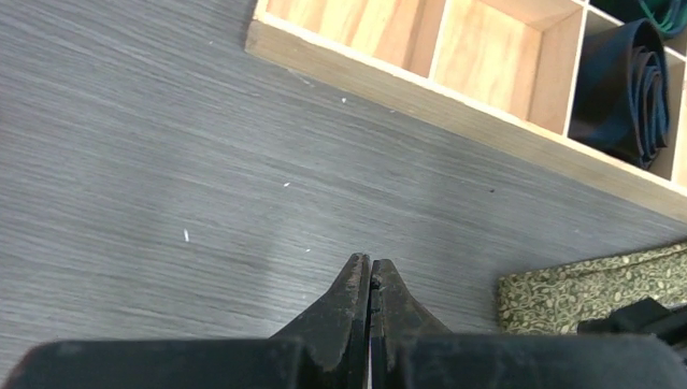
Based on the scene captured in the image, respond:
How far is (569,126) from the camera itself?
1.109ft

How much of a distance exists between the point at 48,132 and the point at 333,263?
183 millimetres

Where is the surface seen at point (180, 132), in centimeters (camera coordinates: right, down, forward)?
(-10.0, -3.8, 29.4)

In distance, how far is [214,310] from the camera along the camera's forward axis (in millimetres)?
285

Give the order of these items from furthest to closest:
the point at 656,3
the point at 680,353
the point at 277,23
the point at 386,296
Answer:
the point at 656,3 > the point at 277,23 > the point at 680,353 > the point at 386,296

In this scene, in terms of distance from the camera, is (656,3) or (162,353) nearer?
(162,353)

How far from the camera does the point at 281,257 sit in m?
0.30

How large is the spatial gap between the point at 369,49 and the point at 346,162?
0.273 feet

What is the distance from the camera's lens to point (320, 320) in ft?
0.30

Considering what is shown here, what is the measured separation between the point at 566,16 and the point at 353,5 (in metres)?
0.17

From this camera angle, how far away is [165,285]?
28.0 cm

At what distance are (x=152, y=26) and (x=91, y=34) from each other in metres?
0.03

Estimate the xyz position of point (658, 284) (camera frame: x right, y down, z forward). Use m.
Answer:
(0.265, 0.075, 0.367)

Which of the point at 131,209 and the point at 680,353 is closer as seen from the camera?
the point at 680,353

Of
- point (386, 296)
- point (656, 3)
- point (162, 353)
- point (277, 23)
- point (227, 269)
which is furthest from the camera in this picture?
point (656, 3)

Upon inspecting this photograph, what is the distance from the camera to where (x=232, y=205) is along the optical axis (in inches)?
11.67

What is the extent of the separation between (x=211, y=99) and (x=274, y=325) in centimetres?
14.8

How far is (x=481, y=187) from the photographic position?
0.35 metres

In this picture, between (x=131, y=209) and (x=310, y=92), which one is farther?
(x=310, y=92)

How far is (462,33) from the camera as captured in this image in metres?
0.36

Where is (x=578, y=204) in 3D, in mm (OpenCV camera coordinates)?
(196, 8, 372)

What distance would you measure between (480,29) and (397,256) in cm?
19.0

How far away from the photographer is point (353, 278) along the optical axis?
12.3 cm
